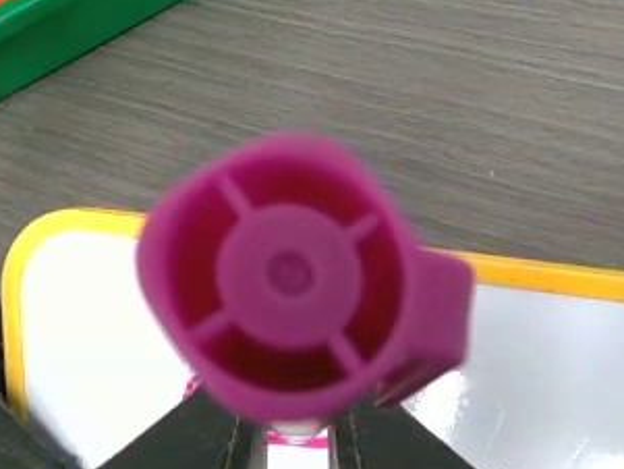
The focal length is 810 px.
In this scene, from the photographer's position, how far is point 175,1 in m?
0.442

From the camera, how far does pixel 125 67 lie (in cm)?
44.4

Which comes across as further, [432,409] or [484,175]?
[484,175]

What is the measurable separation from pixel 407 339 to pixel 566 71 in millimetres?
330

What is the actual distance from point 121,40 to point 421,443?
39.8 centimetres

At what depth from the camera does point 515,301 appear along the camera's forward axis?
0.555 ft

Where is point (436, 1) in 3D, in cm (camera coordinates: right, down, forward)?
(6.1, -11.4, 40.2)

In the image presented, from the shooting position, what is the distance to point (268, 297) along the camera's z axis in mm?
66

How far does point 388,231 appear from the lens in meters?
0.069

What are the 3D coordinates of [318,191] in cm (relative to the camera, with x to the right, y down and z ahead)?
(0.1, -0.4, 6.8)

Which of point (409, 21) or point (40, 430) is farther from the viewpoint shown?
point (409, 21)

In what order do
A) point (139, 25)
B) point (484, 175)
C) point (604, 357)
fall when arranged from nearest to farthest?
point (604, 357) < point (484, 175) < point (139, 25)

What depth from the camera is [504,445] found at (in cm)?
17.7

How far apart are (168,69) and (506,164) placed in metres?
0.187

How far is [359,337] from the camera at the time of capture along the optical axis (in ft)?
0.219

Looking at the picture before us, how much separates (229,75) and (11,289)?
22.9 cm

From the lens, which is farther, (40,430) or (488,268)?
(40,430)

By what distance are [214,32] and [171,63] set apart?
2.8 cm

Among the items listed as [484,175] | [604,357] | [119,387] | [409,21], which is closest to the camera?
[604,357]

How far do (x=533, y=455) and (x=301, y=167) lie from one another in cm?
13.0

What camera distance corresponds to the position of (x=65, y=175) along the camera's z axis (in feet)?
1.414

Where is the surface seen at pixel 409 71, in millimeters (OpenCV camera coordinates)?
(47, -78, 393)

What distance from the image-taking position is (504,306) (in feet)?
0.559
